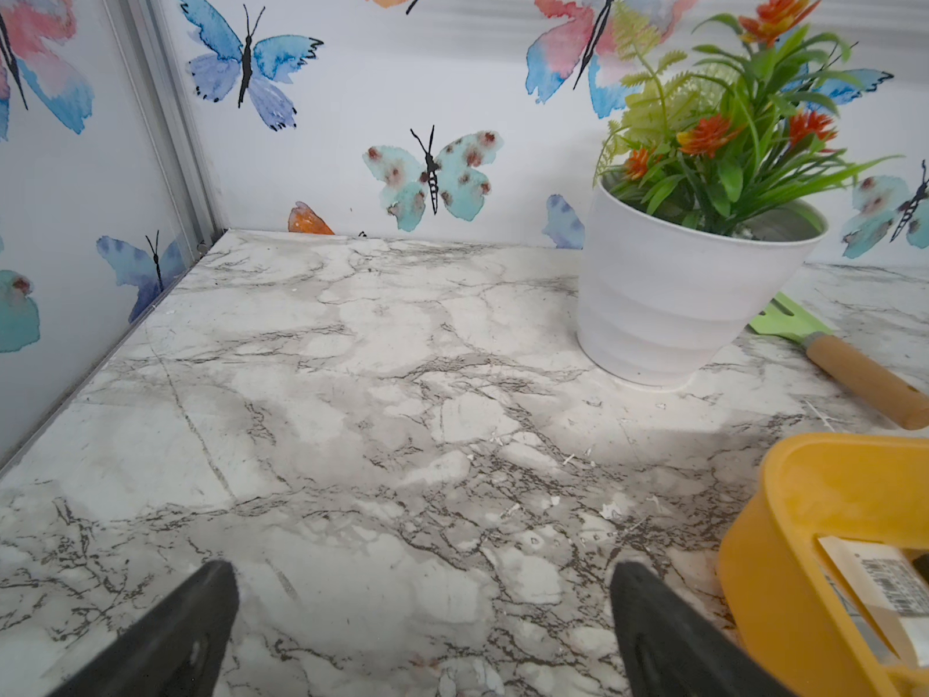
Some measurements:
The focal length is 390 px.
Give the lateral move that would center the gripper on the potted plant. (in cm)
right by 16 centimetres

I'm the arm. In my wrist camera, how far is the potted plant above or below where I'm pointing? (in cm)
up by 5 centimetres

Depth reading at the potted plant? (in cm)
22 centimetres

